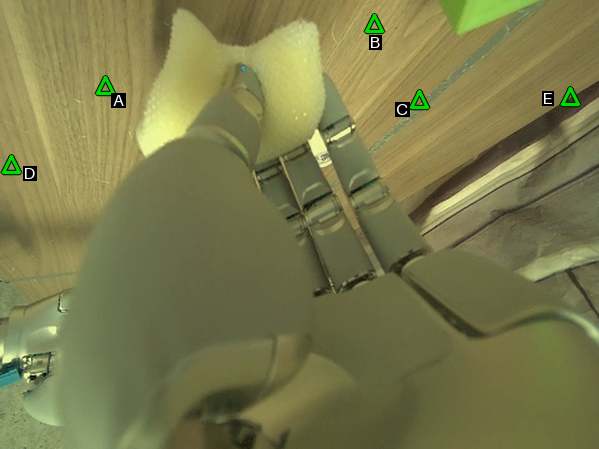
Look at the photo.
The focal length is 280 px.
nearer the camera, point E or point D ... Point D
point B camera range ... 22.1cm
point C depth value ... 32.5cm
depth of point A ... 20.3cm
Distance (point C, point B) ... 13.1cm
